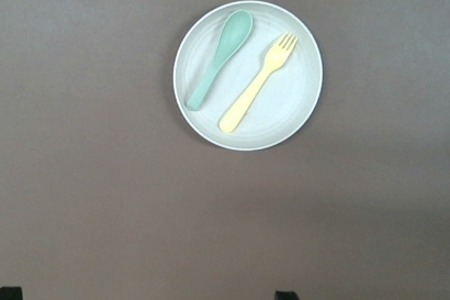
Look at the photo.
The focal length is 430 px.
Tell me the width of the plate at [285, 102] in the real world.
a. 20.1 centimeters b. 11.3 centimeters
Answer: a.
